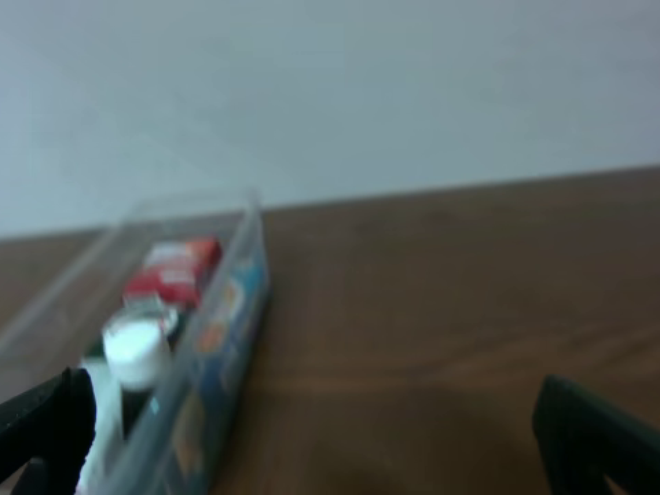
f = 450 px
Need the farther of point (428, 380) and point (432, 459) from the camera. point (428, 380)
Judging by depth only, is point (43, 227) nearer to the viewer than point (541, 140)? nope
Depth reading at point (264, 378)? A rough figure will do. around 35 cm
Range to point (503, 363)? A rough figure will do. around 33 cm
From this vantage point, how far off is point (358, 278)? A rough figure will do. around 45 cm
